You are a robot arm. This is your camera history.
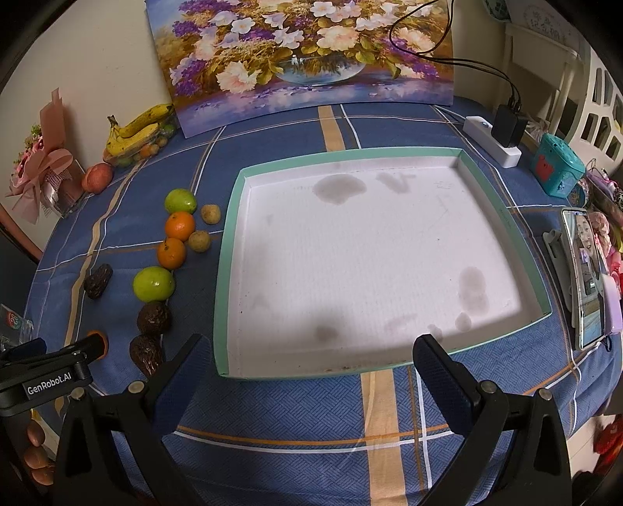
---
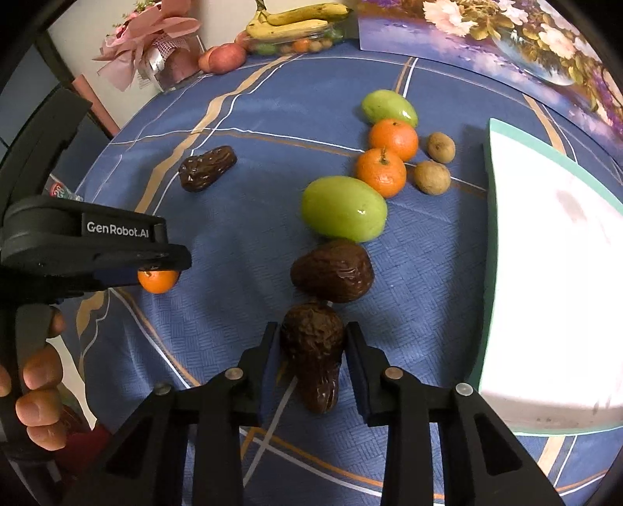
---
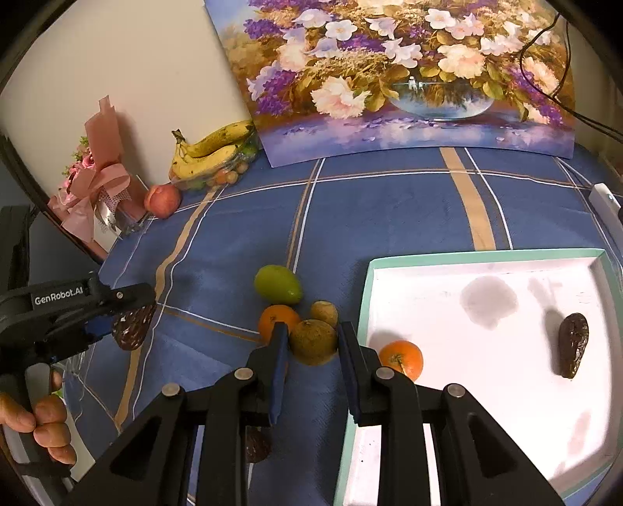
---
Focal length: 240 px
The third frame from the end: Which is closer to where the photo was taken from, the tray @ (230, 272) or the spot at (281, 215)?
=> The tray @ (230, 272)
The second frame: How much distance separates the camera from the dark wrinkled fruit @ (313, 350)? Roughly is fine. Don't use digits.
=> Ten centimetres
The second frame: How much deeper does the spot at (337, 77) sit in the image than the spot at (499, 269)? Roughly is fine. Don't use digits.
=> Thirteen centimetres
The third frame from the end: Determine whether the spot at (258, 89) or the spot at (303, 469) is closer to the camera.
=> The spot at (303, 469)
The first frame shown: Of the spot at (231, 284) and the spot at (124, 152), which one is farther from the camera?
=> The spot at (124, 152)
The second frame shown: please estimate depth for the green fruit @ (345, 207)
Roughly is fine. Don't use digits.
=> Twelve centimetres
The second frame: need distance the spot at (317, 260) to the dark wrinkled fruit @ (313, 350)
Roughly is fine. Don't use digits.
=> Four centimetres
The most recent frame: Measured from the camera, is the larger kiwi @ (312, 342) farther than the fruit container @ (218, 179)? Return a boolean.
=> False
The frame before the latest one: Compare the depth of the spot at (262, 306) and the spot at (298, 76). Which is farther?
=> The spot at (298, 76)
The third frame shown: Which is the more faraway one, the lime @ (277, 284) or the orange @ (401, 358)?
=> The lime
